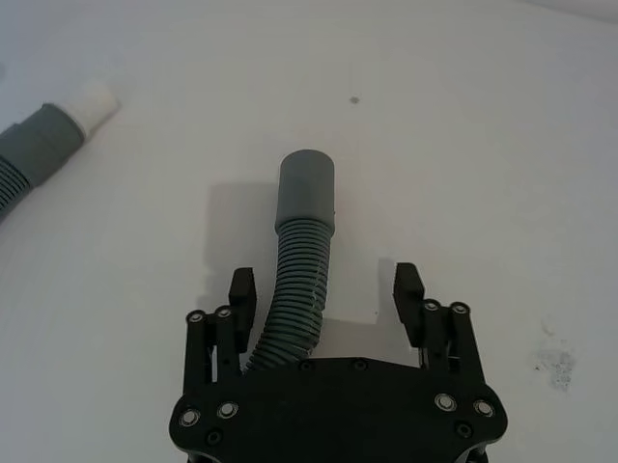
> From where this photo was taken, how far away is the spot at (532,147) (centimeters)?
Somewhere near 20.9 centimeters.
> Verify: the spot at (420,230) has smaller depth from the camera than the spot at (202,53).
Yes.
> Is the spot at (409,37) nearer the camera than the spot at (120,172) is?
No.
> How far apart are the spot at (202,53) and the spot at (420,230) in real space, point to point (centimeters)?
roughly 18.4 centimeters
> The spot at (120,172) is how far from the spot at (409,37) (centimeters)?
The distance is about 20.5 centimeters.
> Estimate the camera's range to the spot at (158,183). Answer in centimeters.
Looks like 20.6 centimeters.
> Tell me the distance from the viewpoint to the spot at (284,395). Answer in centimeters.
Roughly 10.6 centimeters.
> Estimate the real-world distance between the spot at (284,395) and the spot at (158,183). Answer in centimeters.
Just about 14.4 centimeters.
